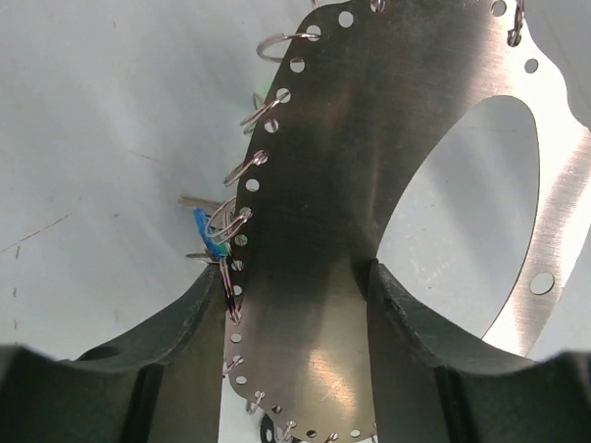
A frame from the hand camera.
dist the surface at (374, 386) to the surface at (102, 228) ... 0.150 metres.
depth of the surface at (102, 228) ... 0.205 metres.
distance camera to the surface at (368, 74) ... 0.120 metres.
measured depth of the surface at (471, 79) ... 0.121 metres.
